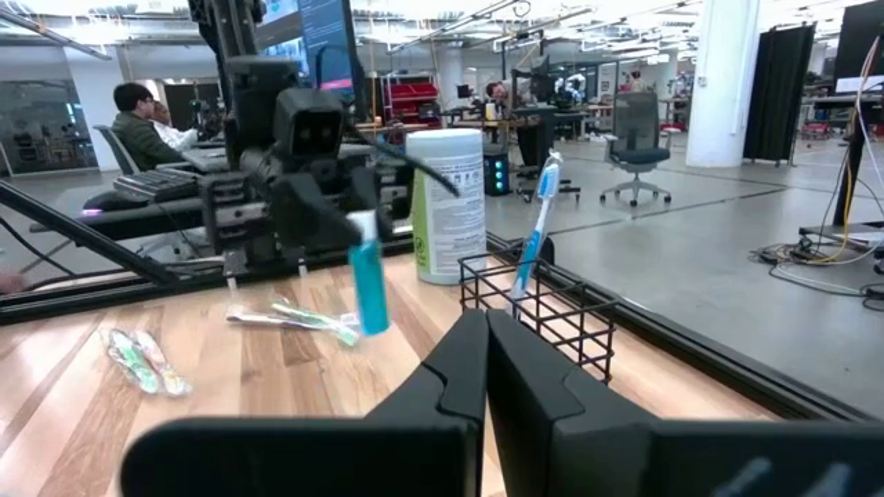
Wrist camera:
- To make more packing room between the gripper and the white cap at (363, 218), which direction should the white cap at (363, 218) be pushed, as seen from the camera, left or right?
- Left
- To extend this photo's scene beyond the bottle at (366, 267), continuing away from the gripper, should I add canvas on the right or left edge?
- Left
